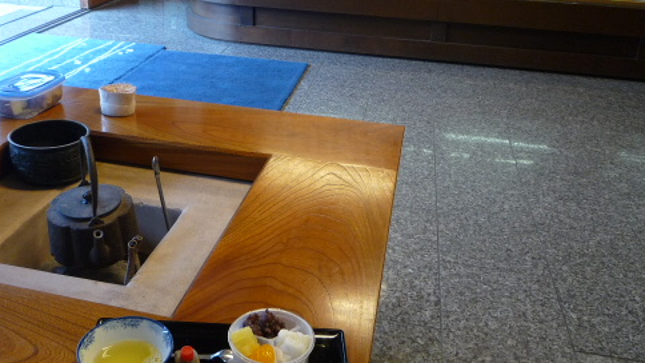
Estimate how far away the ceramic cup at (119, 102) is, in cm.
135.8
